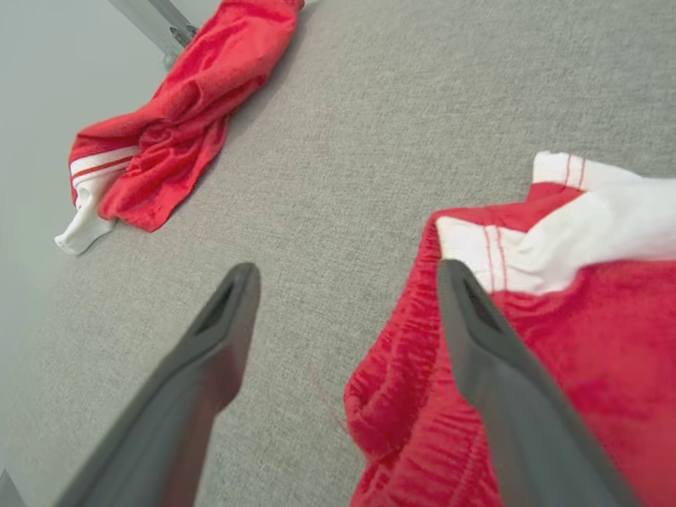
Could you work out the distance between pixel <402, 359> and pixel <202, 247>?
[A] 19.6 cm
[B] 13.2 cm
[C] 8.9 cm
[A]
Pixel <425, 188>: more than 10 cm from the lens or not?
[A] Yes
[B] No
[A]
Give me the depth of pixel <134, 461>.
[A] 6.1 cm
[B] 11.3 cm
[A]
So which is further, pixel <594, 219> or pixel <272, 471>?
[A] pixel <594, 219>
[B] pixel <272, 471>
[B]
